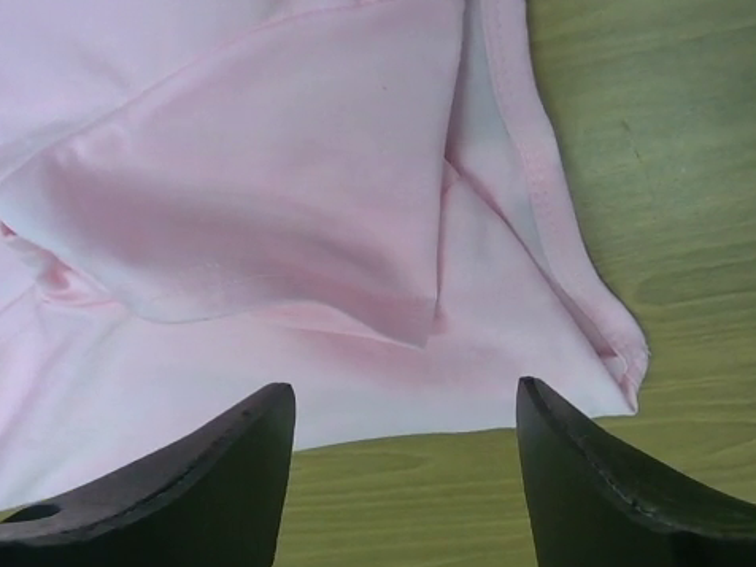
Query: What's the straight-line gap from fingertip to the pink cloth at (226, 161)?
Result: About 5.0 in.
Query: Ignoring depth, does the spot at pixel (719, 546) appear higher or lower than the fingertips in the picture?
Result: Lower.
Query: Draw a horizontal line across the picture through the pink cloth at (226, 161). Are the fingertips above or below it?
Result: Below.
